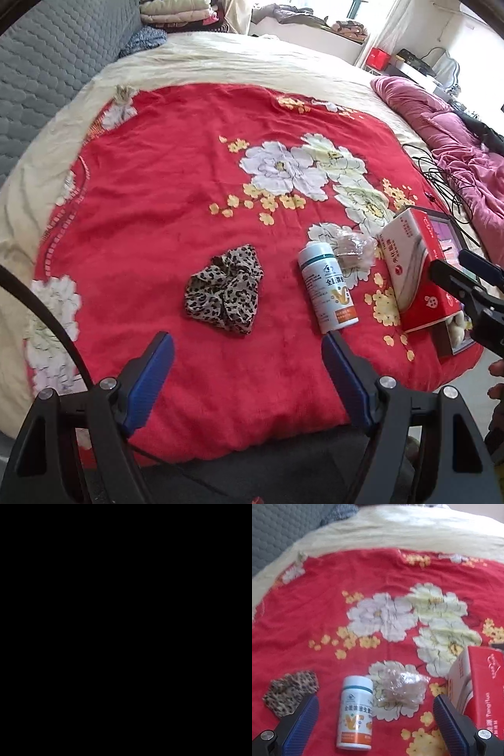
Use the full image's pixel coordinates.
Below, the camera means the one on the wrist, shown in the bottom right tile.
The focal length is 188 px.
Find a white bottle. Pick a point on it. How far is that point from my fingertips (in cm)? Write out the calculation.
Where the fingertips would meet: at (379, 698), depth ≈ 12.9 cm
White bottle: at (356, 714), depth ≈ 24.4 cm
Forward = object depth - fingertip depth = 24.4 - 12.9 = 11.5 cm
Right of the fingertips ≈ -3.1 cm
Down from the fingertips ≈ 5.5 cm
Distance = √(forward² + right² + down²) = √(11.5² + (-3.1)² + 5.5²) = 13.1 cm
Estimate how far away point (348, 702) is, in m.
0.26
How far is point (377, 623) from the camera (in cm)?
40.8
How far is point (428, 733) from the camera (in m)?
0.26
